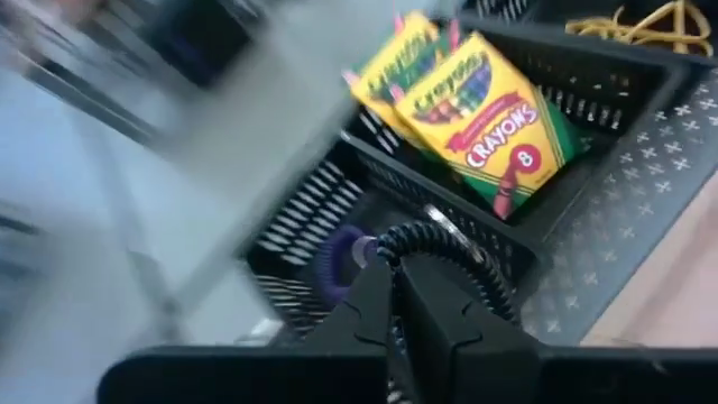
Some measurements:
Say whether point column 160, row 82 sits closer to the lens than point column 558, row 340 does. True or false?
False

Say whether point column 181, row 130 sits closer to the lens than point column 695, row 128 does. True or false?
False

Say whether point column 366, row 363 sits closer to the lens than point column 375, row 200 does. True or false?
True

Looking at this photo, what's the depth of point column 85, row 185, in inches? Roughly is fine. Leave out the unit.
106

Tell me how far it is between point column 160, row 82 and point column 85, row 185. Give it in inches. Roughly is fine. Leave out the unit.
38

